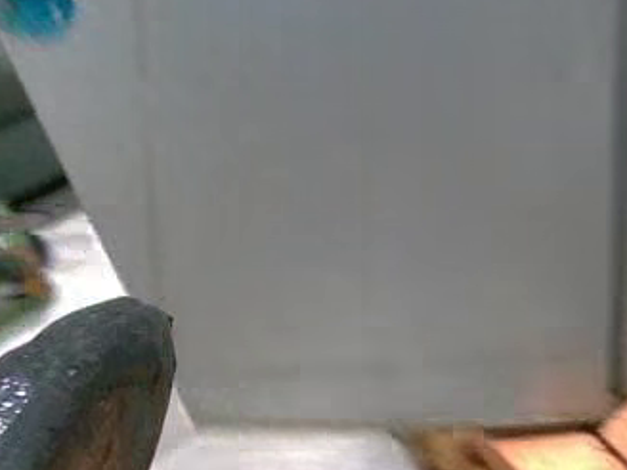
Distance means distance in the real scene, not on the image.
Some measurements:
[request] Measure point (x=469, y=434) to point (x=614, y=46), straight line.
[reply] Best guess: 47.2 cm.
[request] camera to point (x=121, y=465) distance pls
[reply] Roughly 8.2 cm from the viewpoint.
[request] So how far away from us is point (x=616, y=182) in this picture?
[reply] I'd estimate 57.9 cm.
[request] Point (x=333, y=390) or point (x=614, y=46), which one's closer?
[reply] Point (x=614, y=46), it seems.
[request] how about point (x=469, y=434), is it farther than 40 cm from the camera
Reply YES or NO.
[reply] YES
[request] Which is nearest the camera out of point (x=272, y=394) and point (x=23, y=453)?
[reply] Point (x=23, y=453) sits closer.
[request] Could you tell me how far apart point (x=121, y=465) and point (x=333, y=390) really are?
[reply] Estimated: 72.2 cm.
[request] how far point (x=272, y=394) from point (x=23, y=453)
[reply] ~75.8 cm
